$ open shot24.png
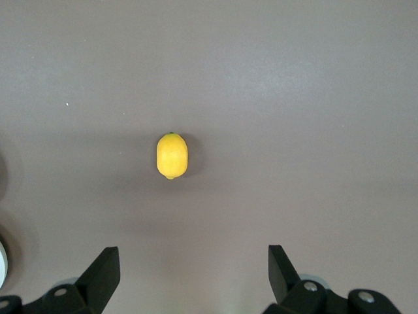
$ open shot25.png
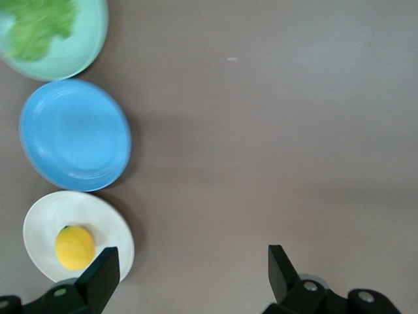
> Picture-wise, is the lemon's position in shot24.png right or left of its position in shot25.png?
right
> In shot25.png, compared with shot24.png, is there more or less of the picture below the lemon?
less
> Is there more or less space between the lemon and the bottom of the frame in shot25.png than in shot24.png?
less
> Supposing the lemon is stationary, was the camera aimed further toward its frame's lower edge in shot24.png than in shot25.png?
yes
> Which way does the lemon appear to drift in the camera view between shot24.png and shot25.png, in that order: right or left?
left
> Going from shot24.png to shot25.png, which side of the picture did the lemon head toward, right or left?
left
